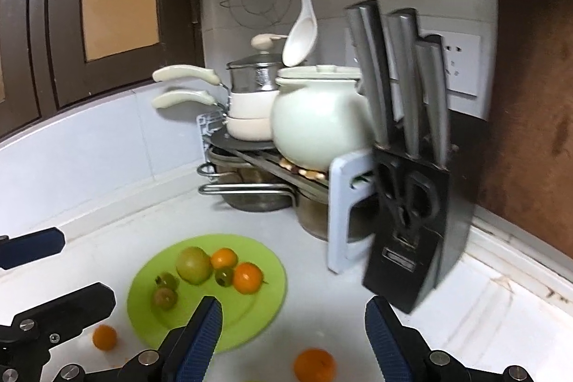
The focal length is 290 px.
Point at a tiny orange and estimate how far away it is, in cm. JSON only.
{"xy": [249, 277], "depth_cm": 34.7}
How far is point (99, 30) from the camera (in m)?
0.40
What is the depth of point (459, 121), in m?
0.25
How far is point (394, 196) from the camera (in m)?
0.28
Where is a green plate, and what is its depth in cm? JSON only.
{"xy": [246, 315], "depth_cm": 32.6}
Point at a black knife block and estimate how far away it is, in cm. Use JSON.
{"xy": [410, 261], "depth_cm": 30.2}
